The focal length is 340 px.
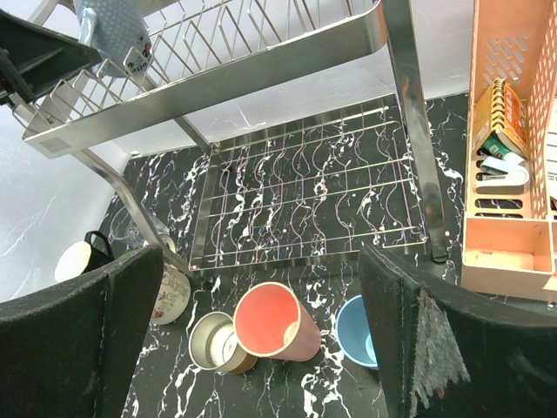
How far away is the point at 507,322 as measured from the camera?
5.9 cm

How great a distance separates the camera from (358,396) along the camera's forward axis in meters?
0.44

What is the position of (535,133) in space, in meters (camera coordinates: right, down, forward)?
(0.354, -0.108, 0.468)

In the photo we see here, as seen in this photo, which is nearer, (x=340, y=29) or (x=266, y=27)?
(x=340, y=29)

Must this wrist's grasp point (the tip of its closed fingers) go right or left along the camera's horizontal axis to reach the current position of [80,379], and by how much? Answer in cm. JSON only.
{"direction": "left", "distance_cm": 4.2}

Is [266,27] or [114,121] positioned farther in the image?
[266,27]

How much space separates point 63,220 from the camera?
0.79m

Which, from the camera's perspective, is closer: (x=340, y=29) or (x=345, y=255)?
(x=340, y=29)

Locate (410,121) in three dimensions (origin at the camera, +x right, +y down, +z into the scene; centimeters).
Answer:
(12.9, -8.9, 33.4)

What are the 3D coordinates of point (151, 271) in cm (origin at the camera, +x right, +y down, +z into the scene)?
(-5.0, 2.3, 13.4)

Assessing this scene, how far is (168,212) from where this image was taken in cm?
76.2

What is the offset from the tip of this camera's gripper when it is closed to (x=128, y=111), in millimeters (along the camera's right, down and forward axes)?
(-122, -103, 144)

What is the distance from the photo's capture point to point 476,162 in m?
0.53

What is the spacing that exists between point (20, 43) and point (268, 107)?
0.50 metres

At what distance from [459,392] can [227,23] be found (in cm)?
65.7

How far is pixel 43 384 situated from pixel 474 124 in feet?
2.03

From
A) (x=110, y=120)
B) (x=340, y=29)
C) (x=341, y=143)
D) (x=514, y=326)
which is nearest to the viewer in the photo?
(x=514, y=326)

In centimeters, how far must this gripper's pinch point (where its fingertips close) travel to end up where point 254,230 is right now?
49.3

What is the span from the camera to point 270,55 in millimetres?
244

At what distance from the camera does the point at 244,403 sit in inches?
19.23

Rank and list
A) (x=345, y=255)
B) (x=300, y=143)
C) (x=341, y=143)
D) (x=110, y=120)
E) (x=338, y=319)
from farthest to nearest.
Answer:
(x=300, y=143) > (x=341, y=143) > (x=345, y=255) > (x=338, y=319) > (x=110, y=120)

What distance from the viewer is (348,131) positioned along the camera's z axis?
67.2cm

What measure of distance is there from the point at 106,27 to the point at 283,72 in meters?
0.21

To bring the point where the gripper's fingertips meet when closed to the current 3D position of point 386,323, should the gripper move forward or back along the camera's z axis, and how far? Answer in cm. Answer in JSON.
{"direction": "back", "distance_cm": 3.6}

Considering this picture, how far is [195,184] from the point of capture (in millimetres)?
774

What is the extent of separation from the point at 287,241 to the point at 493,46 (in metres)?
0.42
